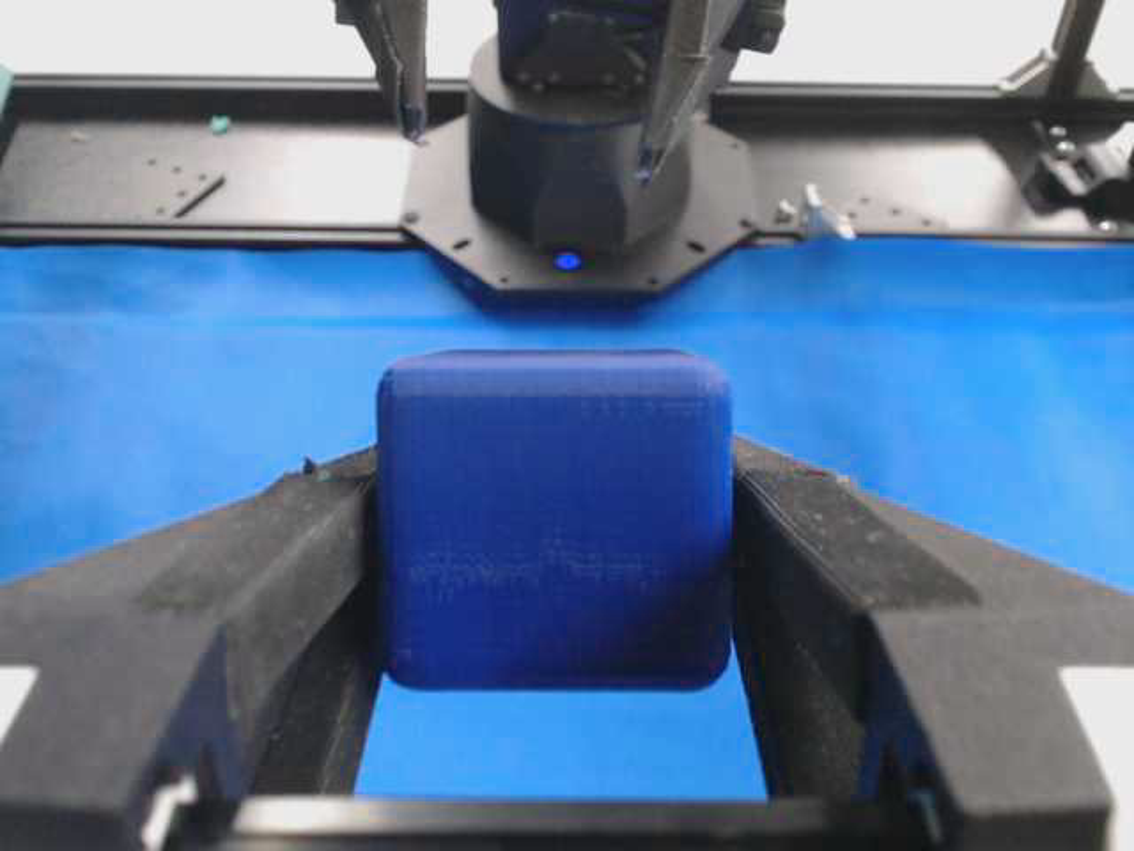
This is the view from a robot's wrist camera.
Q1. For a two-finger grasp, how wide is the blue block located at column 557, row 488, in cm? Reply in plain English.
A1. The blue block located at column 557, row 488 measures 4.2 cm across.

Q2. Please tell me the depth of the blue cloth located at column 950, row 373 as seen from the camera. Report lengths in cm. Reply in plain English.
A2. The camera sees the blue cloth located at column 950, row 373 at a depth of 57.4 cm.

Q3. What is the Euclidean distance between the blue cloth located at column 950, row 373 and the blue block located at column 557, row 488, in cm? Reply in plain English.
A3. As the crow flies, the blue cloth located at column 950, row 373 to the blue block located at column 557, row 488 is 48.5 cm.

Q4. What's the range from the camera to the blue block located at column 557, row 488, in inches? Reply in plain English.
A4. The camera is separated from the blue block located at column 557, row 488 by 5.3 in.

